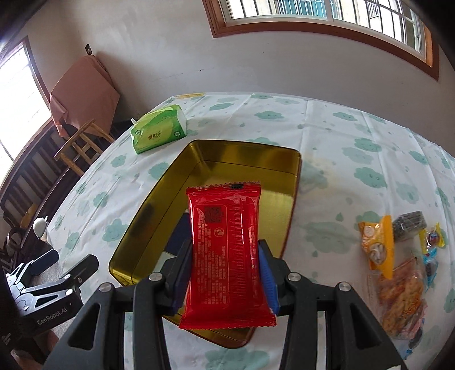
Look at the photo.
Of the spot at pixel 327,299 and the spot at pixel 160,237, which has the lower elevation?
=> The spot at pixel 160,237.
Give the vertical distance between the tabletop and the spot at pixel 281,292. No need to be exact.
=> Around 5 inches.
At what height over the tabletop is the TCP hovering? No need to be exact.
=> Around 3 inches.
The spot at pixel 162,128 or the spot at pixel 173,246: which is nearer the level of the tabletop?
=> The spot at pixel 173,246.
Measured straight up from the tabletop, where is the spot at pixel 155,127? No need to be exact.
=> Around 2 inches.
